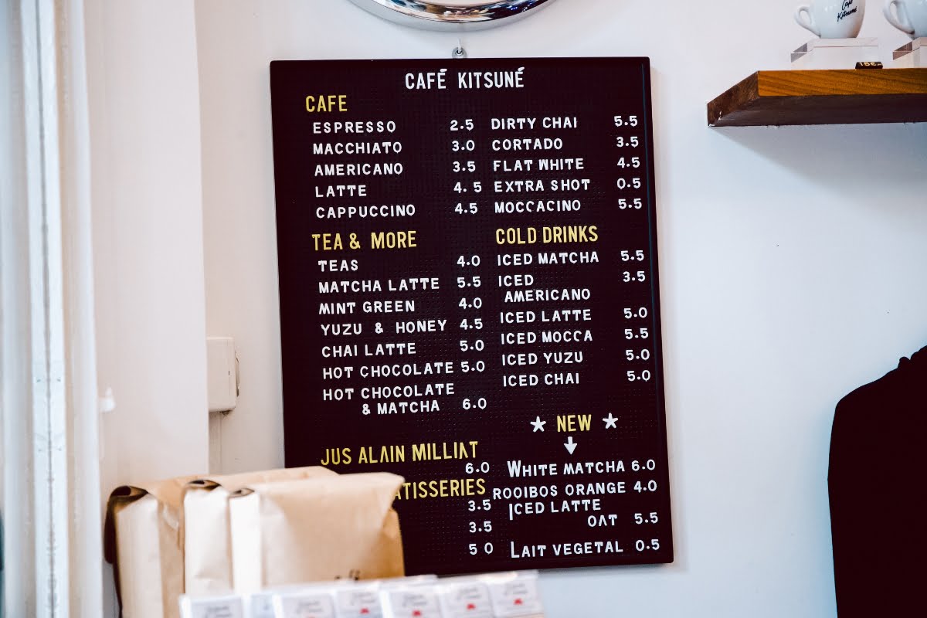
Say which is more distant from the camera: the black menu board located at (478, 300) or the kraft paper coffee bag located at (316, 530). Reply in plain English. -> That would be the black menu board.
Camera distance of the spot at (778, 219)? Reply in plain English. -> 1.68 m, roughly.
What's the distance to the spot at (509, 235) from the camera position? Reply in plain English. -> Roughly 1.63 m from the viewpoint.
